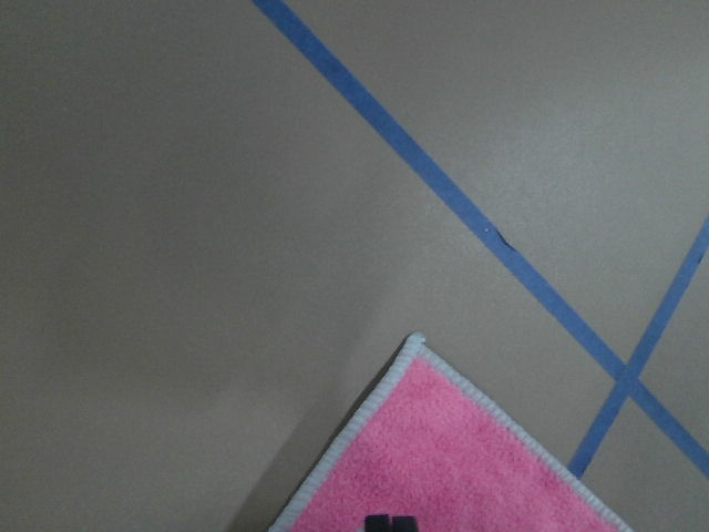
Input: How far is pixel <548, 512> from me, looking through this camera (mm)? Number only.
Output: 235
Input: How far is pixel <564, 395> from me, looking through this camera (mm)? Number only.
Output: 244
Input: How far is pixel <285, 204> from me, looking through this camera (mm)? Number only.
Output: 204
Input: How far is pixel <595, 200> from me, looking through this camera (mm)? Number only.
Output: 258
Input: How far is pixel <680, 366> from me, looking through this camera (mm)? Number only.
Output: 271
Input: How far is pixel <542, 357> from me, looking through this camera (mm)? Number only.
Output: 241
